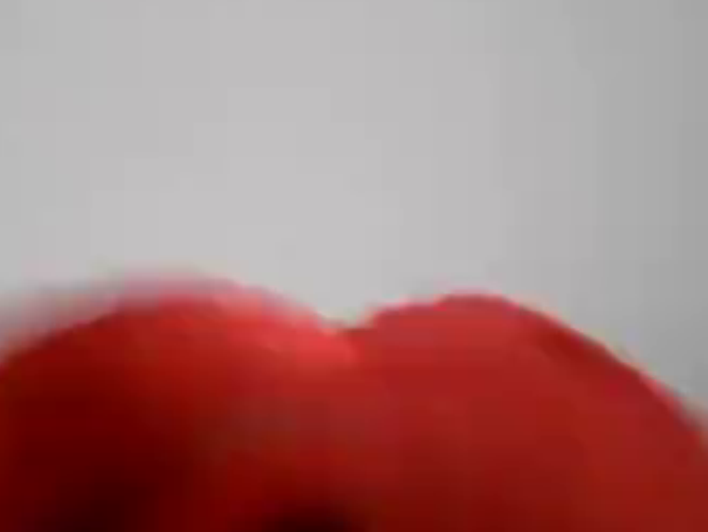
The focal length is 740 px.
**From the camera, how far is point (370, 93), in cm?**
45.4 centimeters.

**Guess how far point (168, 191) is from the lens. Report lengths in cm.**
41.7 centimeters or so.

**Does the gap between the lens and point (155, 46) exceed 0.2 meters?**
Yes.

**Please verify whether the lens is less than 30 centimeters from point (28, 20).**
No.

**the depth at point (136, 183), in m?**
Estimated at 0.408 meters.

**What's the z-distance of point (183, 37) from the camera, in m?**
Maybe 0.399 meters.

